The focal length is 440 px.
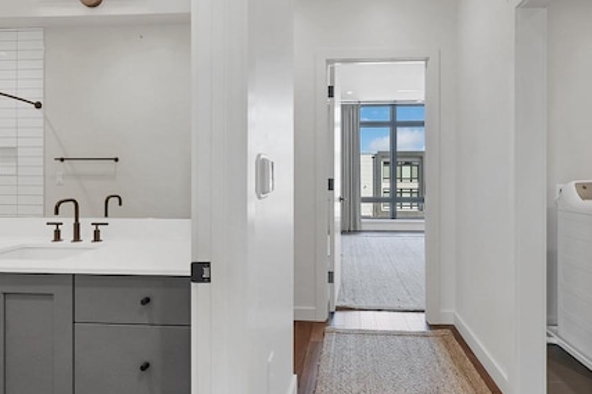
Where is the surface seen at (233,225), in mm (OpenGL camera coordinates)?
(-167, -74, -1207)

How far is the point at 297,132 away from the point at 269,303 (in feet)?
6.84

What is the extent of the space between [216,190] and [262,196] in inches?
12.0

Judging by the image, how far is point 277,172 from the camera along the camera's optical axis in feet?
5.94

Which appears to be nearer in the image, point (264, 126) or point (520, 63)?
point (264, 126)

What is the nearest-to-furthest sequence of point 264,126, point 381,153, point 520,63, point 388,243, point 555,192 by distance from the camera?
1. point 264,126
2. point 520,63
3. point 555,192
4. point 388,243
5. point 381,153

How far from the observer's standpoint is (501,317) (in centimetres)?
243

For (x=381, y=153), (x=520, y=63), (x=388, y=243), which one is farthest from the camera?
(x=381, y=153)

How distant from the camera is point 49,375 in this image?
163cm

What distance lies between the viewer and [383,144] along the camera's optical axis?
30.8 feet

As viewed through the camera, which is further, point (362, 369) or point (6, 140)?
point (362, 369)

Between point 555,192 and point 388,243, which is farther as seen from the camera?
point 388,243

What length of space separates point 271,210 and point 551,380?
2050 millimetres

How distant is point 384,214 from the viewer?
9512 millimetres

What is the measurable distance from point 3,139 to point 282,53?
4.98ft

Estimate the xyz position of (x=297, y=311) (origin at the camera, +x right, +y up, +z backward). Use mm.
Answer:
(19, -917, -3610)

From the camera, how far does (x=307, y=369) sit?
9.04ft

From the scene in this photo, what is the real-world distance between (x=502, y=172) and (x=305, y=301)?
75.3 inches

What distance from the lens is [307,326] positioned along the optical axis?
3.49 m

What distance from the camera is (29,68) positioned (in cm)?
225

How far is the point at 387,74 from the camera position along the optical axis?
6587 mm

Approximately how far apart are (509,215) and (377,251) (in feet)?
15.0

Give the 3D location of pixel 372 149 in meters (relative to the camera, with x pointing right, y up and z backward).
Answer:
(1.67, 1.06, -9.41)
